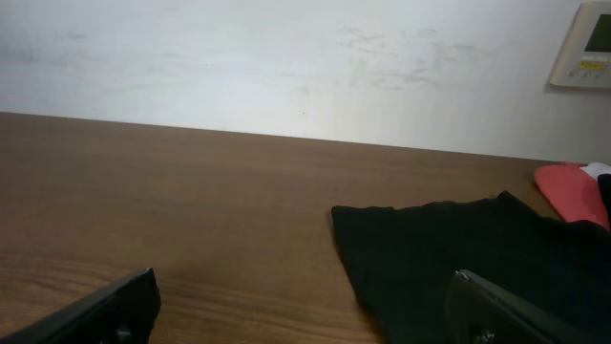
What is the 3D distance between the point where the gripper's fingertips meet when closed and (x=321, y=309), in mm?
215

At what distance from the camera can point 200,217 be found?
40.0 centimetres

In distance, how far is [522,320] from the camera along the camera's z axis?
65 millimetres

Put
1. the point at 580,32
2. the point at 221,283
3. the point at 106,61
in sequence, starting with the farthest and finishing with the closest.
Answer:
the point at 106,61 > the point at 580,32 > the point at 221,283

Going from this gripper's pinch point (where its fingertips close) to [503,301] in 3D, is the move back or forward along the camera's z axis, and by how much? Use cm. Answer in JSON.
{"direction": "back", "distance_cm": 2.4}

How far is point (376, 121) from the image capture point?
1.973 feet

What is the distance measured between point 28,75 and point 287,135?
566 millimetres

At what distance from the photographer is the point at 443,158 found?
22.79 inches

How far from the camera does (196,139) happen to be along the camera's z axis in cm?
61.4

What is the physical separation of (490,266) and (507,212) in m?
0.13

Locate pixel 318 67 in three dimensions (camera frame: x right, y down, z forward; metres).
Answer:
(0.029, -0.190, 0.570)

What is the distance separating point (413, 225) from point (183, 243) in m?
0.28

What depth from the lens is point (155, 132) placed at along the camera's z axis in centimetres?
63.6

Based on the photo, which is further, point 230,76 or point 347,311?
point 230,76

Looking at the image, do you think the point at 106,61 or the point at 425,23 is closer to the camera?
the point at 425,23

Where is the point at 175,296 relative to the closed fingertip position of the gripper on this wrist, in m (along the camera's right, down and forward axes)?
(-0.121, 0.085, 0.198)

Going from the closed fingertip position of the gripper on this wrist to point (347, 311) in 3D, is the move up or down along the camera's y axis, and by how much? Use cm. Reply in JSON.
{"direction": "down", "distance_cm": 9.5}

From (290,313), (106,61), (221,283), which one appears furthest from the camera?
(106,61)

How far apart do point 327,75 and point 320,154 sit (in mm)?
146

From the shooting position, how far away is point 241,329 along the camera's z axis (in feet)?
0.88

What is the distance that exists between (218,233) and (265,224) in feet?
0.20

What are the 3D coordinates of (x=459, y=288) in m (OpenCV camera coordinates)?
(0.046, 0.034, 0.090)

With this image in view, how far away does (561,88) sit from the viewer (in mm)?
525

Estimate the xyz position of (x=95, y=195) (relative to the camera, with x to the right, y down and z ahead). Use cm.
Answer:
(-29.2, 3.5, 43.4)

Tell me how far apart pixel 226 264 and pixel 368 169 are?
0.30m

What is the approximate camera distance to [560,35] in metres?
0.49

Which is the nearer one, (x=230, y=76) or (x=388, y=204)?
(x=388, y=204)
